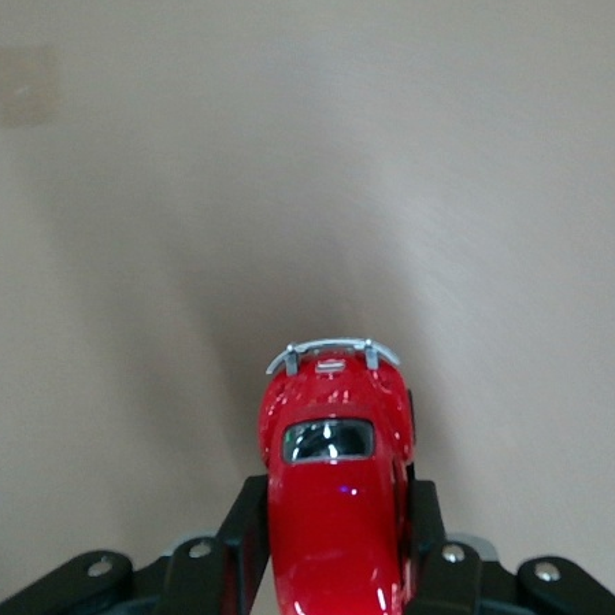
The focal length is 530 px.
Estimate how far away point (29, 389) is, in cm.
20.3
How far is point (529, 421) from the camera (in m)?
0.212
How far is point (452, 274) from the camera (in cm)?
20.7
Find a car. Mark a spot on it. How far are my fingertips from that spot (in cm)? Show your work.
Where the fingertips would meet: pixel (343, 511), depth: about 16.4 cm
Car: pixel (337, 422), depth: about 13.7 cm
Ahead = object depth - fingertip depth = 13.7 - 16.4 = -2.7 cm
Right of the fingertips: about 0.0 cm
Down from the fingertips: about -3.3 cm
Total distance = sqrt(ahead^2 + right^2 + down^2) = sqrt((-2.7)^2 + 0.0^2 + (-3.3)^2) = 4.3 cm
